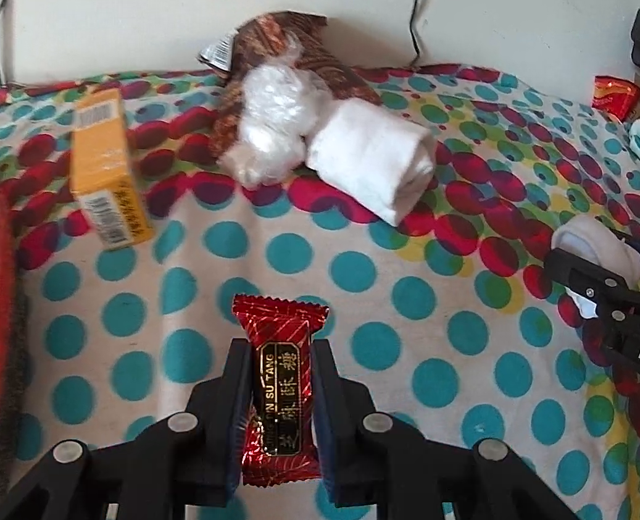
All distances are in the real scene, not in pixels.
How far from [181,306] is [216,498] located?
11.0 centimetres

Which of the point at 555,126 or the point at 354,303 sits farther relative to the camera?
the point at 555,126

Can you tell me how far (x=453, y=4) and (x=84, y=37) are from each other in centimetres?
32.8

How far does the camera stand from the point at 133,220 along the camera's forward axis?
0.584ft

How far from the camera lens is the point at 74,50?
0.25m

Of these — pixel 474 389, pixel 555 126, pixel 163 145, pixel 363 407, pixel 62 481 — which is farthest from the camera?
pixel 555 126

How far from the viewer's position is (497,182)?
246 millimetres

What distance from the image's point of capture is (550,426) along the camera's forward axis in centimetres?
15.7

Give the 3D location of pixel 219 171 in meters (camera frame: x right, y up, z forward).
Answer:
(-0.062, 0.055, 0.224)

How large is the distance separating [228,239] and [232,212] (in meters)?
0.02

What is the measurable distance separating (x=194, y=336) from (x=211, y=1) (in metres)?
0.26

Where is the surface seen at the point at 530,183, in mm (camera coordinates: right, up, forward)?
(160, 55, 250)

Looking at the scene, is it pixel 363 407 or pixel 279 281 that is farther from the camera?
pixel 279 281

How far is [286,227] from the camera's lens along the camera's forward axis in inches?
8.13

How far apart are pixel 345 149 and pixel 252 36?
0.364 ft

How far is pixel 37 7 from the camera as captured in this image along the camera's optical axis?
202mm

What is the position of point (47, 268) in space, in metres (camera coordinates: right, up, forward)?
(-0.153, -0.006, 0.174)

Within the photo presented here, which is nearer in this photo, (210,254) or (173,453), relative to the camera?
(173,453)

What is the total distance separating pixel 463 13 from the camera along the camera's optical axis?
0.27 metres

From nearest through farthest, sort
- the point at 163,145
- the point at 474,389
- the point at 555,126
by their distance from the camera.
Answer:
the point at 474,389 < the point at 163,145 < the point at 555,126

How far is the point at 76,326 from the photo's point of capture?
16.1cm

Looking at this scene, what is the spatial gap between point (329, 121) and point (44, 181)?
198mm

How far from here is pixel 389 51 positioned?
30.2 centimetres
